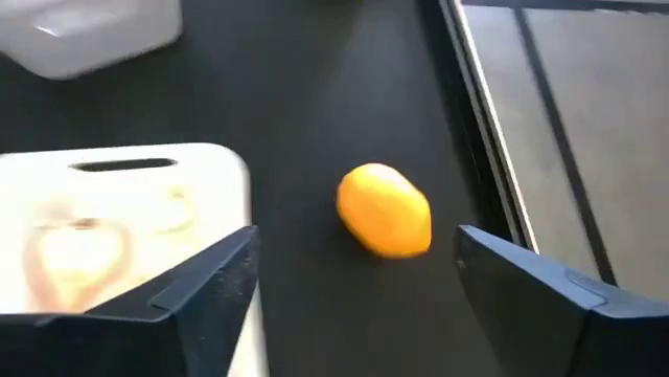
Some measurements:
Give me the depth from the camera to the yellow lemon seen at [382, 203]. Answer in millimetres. Approx. 236 mm
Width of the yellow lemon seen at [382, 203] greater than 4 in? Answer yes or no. No
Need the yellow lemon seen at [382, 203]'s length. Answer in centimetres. Approx. 7.8 cm
